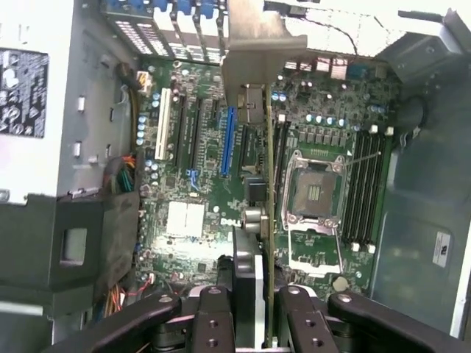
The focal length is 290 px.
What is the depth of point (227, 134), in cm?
35.3
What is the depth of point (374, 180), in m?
0.366
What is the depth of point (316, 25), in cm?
26.0
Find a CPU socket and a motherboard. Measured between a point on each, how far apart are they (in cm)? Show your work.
CPU socket: at (314, 183), depth ≈ 36.5 cm
Motherboard: at (333, 106), depth ≈ 36.2 cm
Difference across the image ≈ 9.9 cm
Depth difference = 36.5 - 36.2 = 0.3 cm
Straight-line distance = √(difference across the image² + depth difference²) = √(9.9² + 0.3²) = 9.9 cm
